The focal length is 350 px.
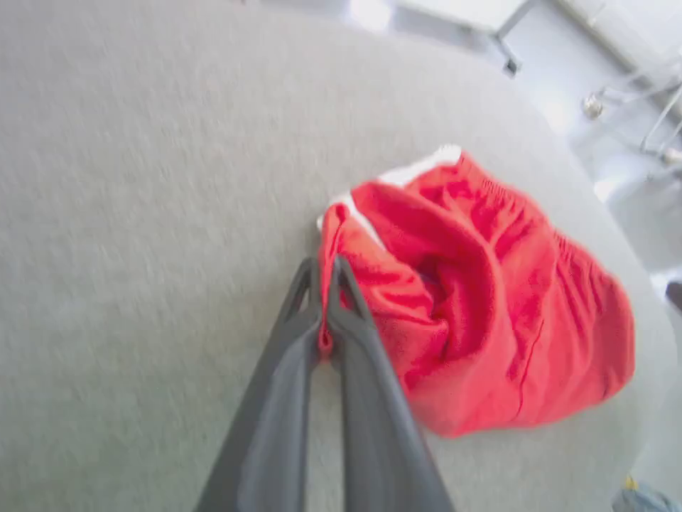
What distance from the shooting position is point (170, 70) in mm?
184

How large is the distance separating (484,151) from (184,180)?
0.27 meters

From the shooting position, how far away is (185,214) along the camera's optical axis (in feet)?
0.51

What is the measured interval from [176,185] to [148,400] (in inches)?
3.73

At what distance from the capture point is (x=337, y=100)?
24.7 cm

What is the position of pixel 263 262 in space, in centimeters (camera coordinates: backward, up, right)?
(-16.7, -0.3, -3.8)

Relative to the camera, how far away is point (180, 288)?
14.3 centimetres

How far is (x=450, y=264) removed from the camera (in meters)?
0.19

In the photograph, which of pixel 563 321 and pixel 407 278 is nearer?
pixel 407 278

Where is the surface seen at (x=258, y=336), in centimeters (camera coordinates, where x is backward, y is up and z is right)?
(-15.3, -3.6, -3.7)

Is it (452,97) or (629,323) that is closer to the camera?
(629,323)

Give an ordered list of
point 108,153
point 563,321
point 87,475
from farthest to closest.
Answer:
point 563,321
point 108,153
point 87,475

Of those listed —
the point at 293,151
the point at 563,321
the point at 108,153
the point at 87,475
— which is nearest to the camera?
the point at 87,475

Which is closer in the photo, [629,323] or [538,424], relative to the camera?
[538,424]

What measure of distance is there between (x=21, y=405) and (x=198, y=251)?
82 mm

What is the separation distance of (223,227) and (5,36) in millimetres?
142

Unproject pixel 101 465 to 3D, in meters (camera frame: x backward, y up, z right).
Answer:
(-0.110, -0.071, -0.081)

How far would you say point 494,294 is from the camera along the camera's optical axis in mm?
172

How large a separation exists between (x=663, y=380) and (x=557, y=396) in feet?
0.72

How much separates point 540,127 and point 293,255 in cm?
40.2

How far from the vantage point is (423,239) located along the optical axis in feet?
0.64

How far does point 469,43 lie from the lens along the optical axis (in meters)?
1.32

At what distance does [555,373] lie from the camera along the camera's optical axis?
229 mm
